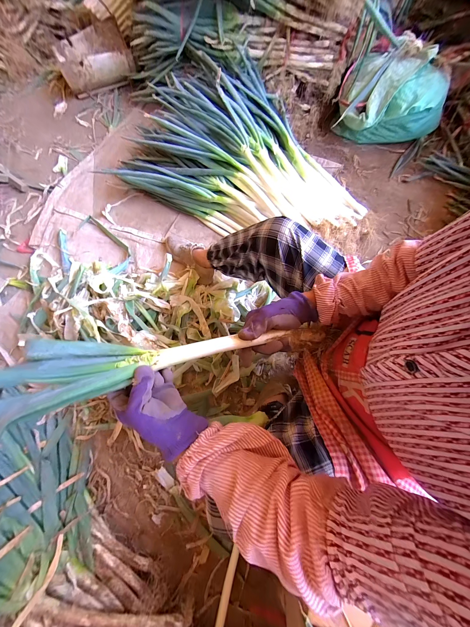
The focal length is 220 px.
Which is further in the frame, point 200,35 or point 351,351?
point 200,35

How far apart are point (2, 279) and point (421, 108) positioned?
1.700m

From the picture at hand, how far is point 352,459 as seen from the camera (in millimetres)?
354

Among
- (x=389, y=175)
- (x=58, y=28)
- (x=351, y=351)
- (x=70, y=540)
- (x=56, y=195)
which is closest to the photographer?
(x=351, y=351)

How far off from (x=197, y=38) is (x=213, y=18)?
86 millimetres

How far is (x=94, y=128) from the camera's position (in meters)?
1.045

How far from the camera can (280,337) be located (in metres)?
0.380

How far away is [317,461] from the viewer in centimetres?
34.9

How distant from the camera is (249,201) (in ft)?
2.620

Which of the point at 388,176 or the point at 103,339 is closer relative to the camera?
the point at 103,339

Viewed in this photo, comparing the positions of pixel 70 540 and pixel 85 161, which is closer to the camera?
pixel 70 540

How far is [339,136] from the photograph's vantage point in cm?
104.8

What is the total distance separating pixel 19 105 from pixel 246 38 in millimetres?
1124

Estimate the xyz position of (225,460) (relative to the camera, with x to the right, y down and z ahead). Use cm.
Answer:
(-1.2, 18.9, 28.4)

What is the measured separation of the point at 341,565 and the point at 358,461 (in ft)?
0.579

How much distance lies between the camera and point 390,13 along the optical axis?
3.233 feet

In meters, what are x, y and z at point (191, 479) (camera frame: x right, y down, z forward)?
(-0.053, 0.202, 0.269)

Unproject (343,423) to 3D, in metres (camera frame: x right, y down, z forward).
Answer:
(0.186, 0.188, 0.378)

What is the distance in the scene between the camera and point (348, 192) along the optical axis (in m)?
0.953

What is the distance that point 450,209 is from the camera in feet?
3.031

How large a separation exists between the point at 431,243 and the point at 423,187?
999 mm

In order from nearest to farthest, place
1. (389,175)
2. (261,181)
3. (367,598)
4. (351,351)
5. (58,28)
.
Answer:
(367,598) < (351,351) < (261,181) < (389,175) < (58,28)

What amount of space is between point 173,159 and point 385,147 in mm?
988
